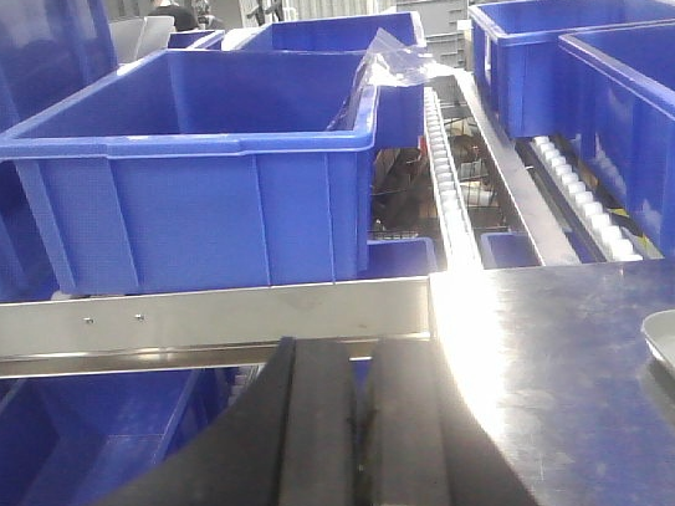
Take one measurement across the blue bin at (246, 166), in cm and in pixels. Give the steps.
Real size ≈ 32.0 cm
Endpoints: (22, 179), (372, 159)
Apparent size = sqrt((372 - 22)^2 + (179 - 159)^2) = 351 px
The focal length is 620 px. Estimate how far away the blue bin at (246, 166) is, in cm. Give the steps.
Depth = focal length * real size / apparent size = 620 * 32.0 / 351 = 56.5 cm
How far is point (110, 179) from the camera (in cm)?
56.5
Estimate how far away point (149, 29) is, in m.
1.233
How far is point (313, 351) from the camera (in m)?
0.115
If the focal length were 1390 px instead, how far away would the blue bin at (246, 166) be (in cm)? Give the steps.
Depth = focal length * real size / apparent size = 1390 * 32.0 / 351 = 126.7 cm
